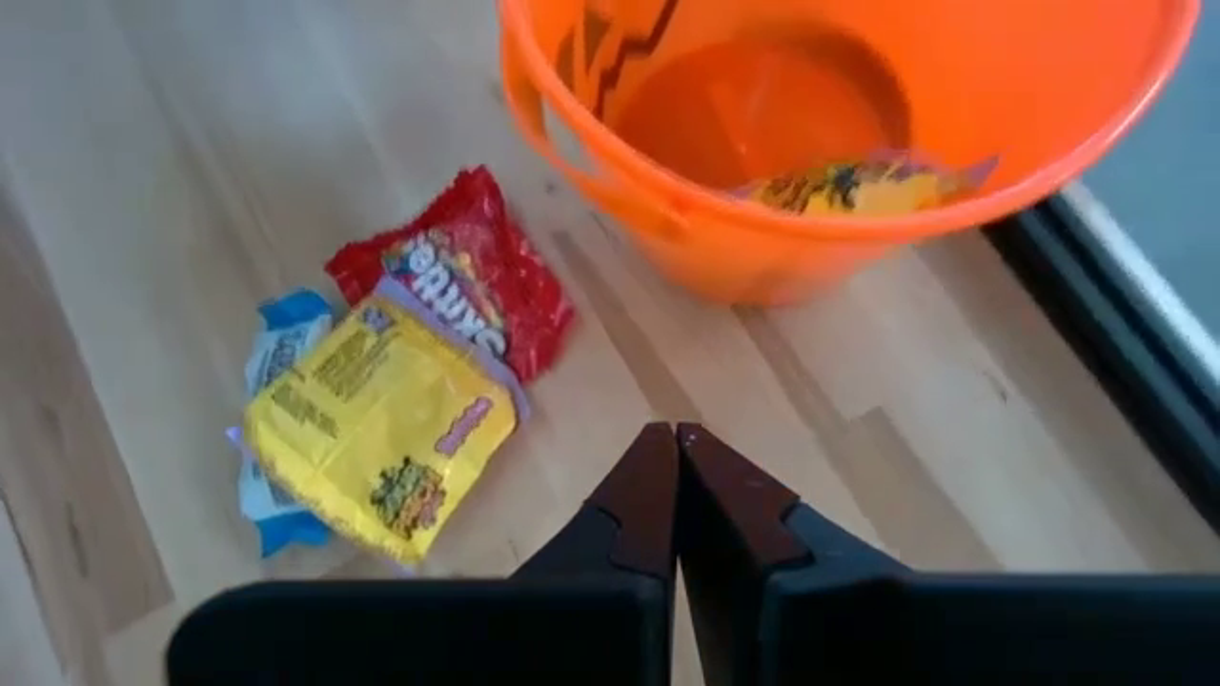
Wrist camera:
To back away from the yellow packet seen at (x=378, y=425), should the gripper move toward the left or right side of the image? Right.
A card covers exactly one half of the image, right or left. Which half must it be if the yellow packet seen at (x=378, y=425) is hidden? Left.
